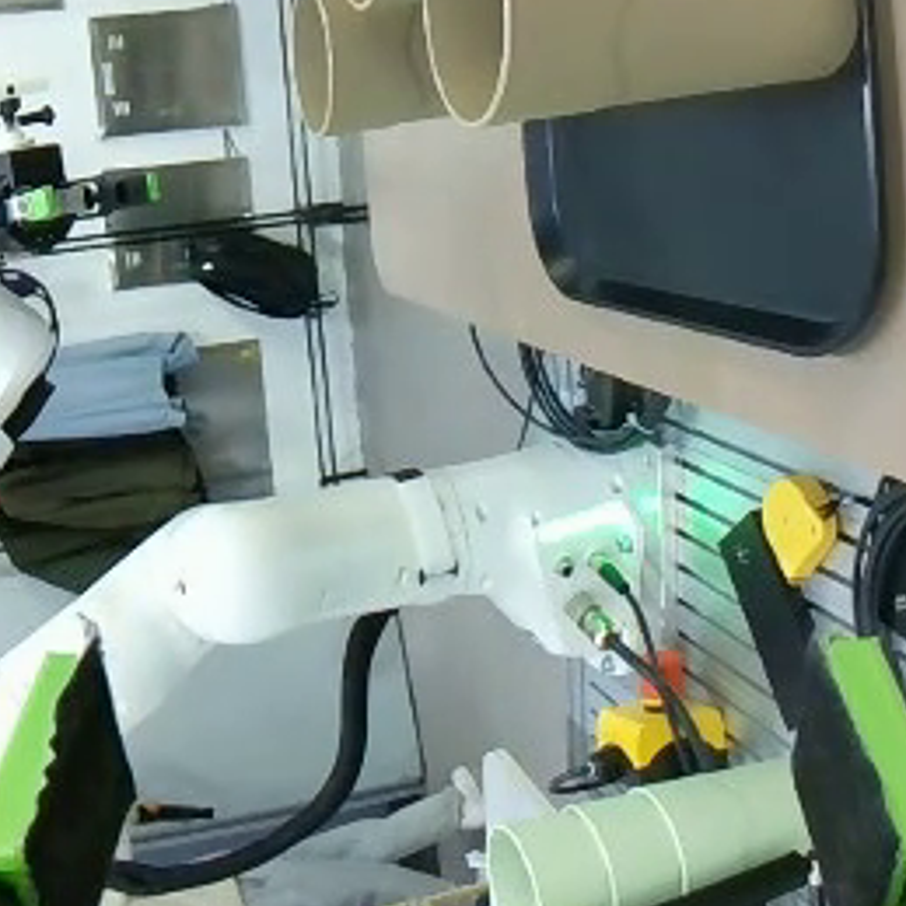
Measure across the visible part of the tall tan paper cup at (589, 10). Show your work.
Physical size: about 17.0 cm
Opposite edges: (428, 10), (855, 10)
Size in the image = 855 - 428 = 427 px
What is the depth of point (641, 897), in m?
0.680
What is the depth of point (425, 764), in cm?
465.3
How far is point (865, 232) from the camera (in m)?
0.481
